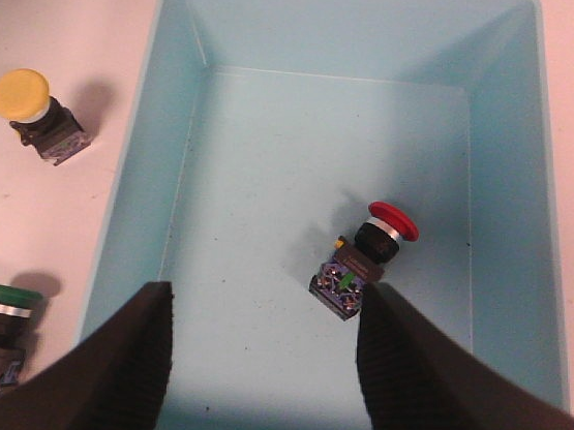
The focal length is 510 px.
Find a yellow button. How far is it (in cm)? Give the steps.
Pixel: (21, 94)
Opposite edges: (20, 69), (20, 120)
Size in pixels = 120 - 69 = 51 px
True size ≈ 3.4 cm
Depth = focal length · true size / size in pixels = 510 · 3.4 / 51 = 34.0 cm
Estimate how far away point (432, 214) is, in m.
0.372
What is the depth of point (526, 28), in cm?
31.6
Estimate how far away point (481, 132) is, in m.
0.368
